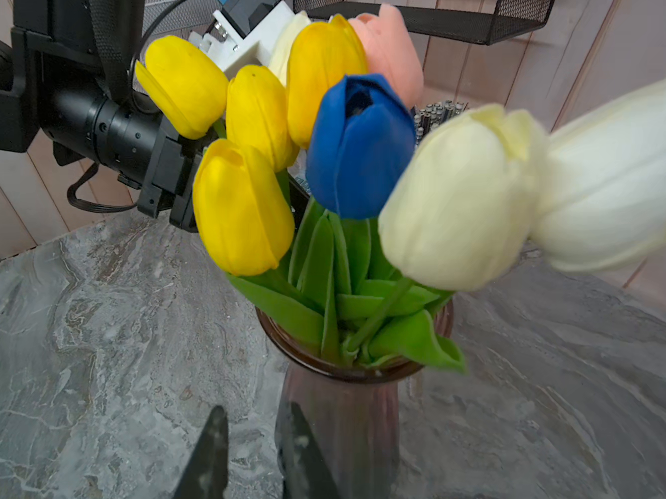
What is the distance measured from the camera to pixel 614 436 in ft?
1.211

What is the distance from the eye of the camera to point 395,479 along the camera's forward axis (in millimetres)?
322

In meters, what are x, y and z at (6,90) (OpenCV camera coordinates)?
(-0.193, -0.089, 0.159)

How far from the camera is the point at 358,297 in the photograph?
0.162 m

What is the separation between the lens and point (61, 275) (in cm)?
45.5

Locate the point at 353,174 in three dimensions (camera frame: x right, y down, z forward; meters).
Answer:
(0.005, -0.020, 0.100)

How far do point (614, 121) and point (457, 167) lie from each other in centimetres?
3.8

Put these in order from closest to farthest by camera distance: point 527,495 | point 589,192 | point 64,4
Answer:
point 589,192, point 64,4, point 527,495

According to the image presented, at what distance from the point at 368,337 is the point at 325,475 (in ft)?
0.311

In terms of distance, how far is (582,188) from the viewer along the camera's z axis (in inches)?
3.60

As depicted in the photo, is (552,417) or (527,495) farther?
(552,417)

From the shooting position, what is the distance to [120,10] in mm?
170

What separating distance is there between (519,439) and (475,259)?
0.335m

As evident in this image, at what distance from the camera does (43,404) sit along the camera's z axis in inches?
12.77

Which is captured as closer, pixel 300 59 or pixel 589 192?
pixel 589 192

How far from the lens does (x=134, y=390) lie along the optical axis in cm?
34.7

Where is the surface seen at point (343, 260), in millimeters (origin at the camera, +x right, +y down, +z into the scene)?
(3, 4, 157)

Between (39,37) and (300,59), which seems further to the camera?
(39,37)

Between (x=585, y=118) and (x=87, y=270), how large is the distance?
0.583 metres

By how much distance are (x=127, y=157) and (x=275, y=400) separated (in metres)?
0.270

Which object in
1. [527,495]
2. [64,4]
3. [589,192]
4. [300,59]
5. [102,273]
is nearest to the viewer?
[589,192]

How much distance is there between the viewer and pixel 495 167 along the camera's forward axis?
80 mm

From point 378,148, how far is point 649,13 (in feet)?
1.586
